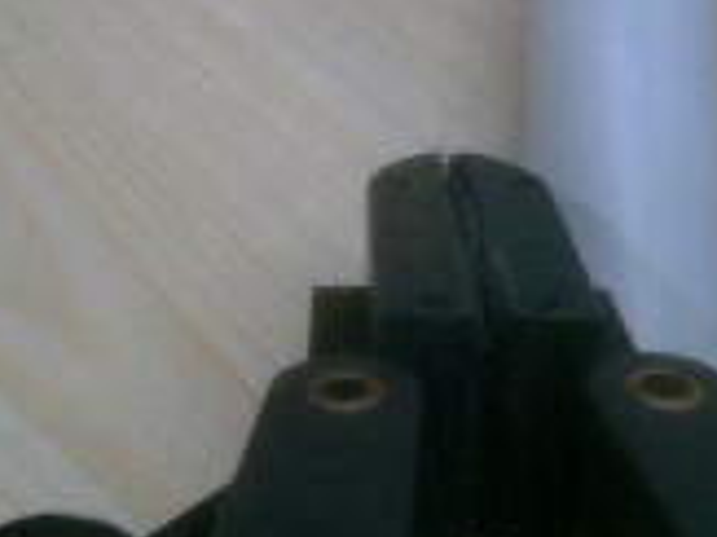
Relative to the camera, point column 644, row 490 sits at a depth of 2.4 inches.
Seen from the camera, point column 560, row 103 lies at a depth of 4.6 inches.
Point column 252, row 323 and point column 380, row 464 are 2.7 inches apart.
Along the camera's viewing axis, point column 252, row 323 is 5.2 inches out.
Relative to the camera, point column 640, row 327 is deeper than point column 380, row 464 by 1.2 inches.
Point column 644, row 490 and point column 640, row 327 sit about 1.4 inches from each other.
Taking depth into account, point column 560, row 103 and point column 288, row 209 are 1.7 inches apart.
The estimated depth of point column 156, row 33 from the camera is 5.8 inches.
